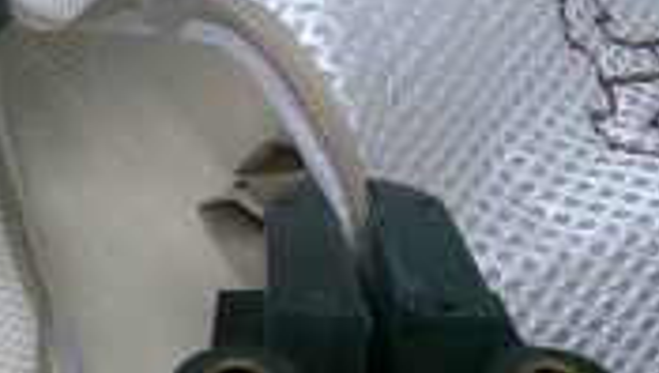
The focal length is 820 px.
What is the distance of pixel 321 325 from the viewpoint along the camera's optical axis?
0.08 metres

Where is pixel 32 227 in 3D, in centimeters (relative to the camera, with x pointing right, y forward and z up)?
(-9.0, 24.1, -1.3)

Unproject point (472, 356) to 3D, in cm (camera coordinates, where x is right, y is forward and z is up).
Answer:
(1.3, 7.8, -1.6)

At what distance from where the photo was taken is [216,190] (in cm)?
25.2

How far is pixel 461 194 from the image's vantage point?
0.16 meters

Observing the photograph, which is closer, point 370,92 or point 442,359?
point 442,359

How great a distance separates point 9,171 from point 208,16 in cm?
13.3

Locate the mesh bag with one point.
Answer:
[615,212]

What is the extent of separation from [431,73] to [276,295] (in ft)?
0.29

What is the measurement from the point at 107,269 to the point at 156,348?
0.097 feet

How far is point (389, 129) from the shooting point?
14.9 cm

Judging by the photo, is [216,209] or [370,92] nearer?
[370,92]

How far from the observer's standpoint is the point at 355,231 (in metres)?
0.10

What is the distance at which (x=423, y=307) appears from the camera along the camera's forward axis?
7.9 cm

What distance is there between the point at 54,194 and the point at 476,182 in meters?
0.14

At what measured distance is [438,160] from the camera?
0.16m

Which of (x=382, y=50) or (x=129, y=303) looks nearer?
(x=382, y=50)

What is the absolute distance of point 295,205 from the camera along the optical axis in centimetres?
10.8
